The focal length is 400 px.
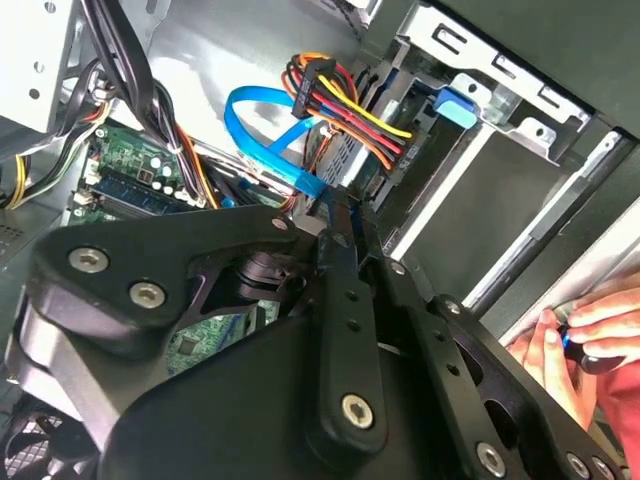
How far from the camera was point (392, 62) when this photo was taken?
7.62 inches

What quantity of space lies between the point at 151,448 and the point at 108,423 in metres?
0.014

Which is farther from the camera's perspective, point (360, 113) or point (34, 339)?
point (360, 113)

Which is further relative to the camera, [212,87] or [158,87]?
[212,87]

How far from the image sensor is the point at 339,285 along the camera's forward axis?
95 millimetres

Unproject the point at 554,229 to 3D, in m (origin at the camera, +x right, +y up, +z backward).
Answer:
(0.101, 0.003, -0.169)

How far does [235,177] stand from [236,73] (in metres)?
0.082

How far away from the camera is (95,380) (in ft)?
0.208

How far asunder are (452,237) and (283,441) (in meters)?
0.220

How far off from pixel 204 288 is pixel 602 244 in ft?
1.388

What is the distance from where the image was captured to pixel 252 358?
0.074m

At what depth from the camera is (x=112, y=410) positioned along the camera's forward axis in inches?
2.41

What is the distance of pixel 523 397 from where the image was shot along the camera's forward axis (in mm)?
95

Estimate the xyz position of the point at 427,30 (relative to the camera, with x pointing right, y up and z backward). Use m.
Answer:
(0.036, 0.069, -0.131)

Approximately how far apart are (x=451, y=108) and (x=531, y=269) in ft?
0.268

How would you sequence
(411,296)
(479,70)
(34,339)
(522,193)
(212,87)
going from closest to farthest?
(34,339)
(411,296)
(479,70)
(522,193)
(212,87)

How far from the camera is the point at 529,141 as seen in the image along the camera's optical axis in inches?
6.58

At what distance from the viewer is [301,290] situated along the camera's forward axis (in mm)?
118

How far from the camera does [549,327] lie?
0.406m

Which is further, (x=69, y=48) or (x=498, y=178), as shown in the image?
(x=498, y=178)

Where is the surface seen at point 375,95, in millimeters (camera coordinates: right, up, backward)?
(29, 72, -202)

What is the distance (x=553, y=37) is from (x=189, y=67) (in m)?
0.240

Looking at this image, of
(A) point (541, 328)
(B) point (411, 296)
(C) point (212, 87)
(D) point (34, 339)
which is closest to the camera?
(D) point (34, 339)
